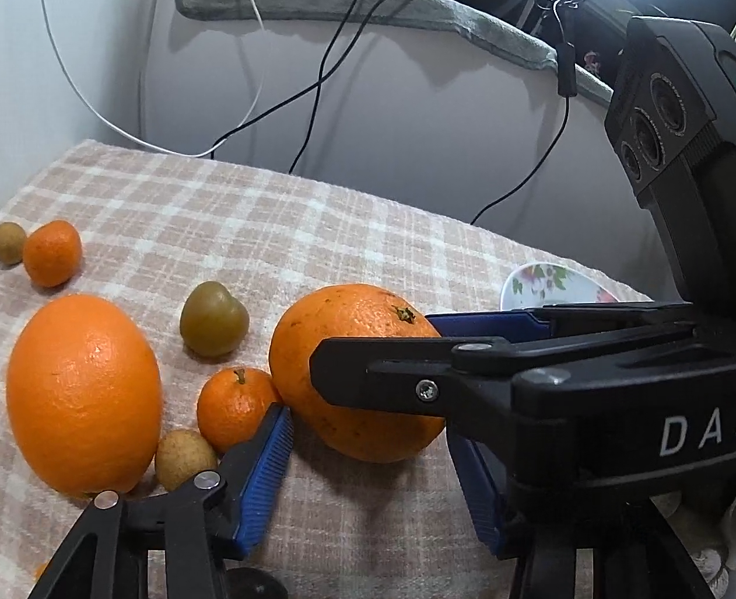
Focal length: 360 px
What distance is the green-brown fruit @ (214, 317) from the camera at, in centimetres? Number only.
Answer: 14
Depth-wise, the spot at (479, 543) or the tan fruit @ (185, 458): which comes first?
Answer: tan fruit @ (185, 458)
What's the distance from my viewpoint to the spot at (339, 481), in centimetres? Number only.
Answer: 13
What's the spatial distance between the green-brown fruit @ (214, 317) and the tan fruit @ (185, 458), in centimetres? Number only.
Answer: 6
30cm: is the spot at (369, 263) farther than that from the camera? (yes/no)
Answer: No
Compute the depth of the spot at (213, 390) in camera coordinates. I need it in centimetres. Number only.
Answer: 12
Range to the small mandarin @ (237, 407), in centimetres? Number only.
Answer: 12
